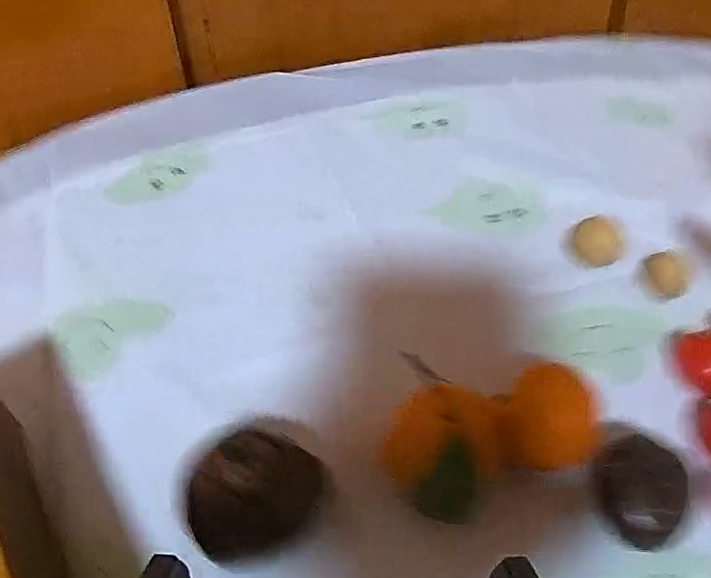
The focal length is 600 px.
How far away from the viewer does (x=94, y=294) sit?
261 millimetres

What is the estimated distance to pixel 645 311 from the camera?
0.857 ft

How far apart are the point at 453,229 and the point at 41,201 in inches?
9.26

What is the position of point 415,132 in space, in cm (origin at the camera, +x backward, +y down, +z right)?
(-35.2, -9.6, 3.6)

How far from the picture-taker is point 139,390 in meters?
0.224

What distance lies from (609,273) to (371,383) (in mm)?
138

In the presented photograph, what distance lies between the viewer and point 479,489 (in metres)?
0.186

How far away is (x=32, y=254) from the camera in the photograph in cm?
28.4

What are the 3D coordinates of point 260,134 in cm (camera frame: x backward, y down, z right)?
(-34.9, -9.5, -5.6)

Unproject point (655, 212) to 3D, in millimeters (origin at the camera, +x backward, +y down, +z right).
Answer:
(-314, -51, 173)

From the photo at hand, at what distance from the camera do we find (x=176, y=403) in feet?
0.720

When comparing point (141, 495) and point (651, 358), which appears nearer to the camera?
point (141, 495)

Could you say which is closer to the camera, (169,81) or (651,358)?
(651,358)

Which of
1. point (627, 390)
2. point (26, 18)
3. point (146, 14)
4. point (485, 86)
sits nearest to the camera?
point (627, 390)

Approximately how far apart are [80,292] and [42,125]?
0.195 meters

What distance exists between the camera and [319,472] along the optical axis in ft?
0.634

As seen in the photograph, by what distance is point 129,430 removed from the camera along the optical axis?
0.211 metres

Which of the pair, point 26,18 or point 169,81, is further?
point 169,81

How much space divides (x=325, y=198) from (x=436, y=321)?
3.77 inches

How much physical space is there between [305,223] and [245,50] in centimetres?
19.5

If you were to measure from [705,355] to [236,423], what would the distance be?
0.204 meters

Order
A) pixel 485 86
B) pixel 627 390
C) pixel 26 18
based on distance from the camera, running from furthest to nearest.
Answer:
pixel 485 86 > pixel 26 18 > pixel 627 390

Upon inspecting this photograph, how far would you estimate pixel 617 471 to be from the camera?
0.623 feet
